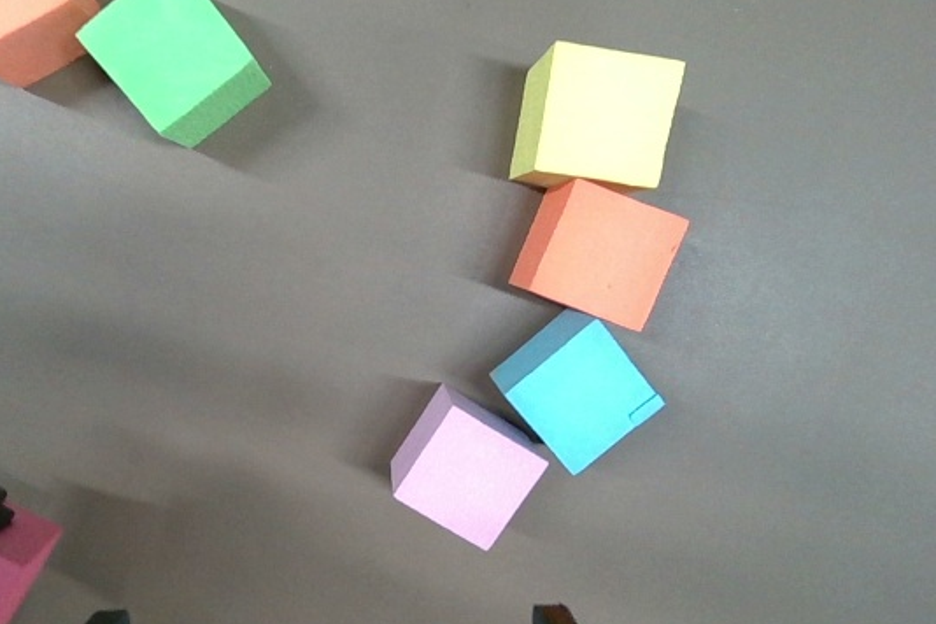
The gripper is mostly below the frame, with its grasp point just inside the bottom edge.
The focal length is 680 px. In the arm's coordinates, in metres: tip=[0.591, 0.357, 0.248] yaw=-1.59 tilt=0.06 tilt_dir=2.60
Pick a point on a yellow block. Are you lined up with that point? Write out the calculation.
Yellow block: pixel (598, 116)
Going straight down, the gripper lands at: (369, 399)
Error right in the image ≈ 0.114 m
Error up in the image ≈ 0.151 m
Image right, in the arm's axes = (cos(yaw), sin(yaw)) = (cos(-1.59), sin(-1.59)) = (-0.019, -1.000)
Image up, in the arm's axes = (-sin(yaw), cos(yaw)) = (1.000, -0.019)
Move = error right · image right + error up · image up = 0.114 · (-0.019, -1.000) + 0.151 · (1.000, -0.019) = (0.149, -0.117) m
New position = tip + move = (0.591, 0.357) + (0.149, -0.117) = (0.740, 0.240) m
Length of the move = √(0.149² + (-0.117)²) = 0.189 m
Lined up (within 0.02 m)? 0.189 ≥ 0.02, so no
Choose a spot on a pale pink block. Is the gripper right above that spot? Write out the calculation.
Pale pink block: pixel (470, 468)
Going straight down, the gripper lands at: (369, 399)
Error right in the image ≈ 0.054 m
Error up in the image ≈ -0.025 m
Image right, in the arm's axes = (cos(yaw), sin(yaw)) = (cos(-1.59), sin(-1.59)) = (-0.019, -1.000)
Image up, in the arm's axes = (-sin(yaw), cos(yaw)) = (1.000, -0.019)
Move = error right · image right + error up · image up = 0.054 · (-0.019, -1.000) + (-0.025) · (1.000, -0.019) = (-0.026, -0.054) m
New position = tip + move = (0.591, 0.357) + (-0.026, -0.054) = (0.565, 0.303) m
Length of the move = √((-0.026)² + (-0.054)²) = 0.060 m
Lined up (within 0.02 m)? 0.060 ≥ 0.02, so no
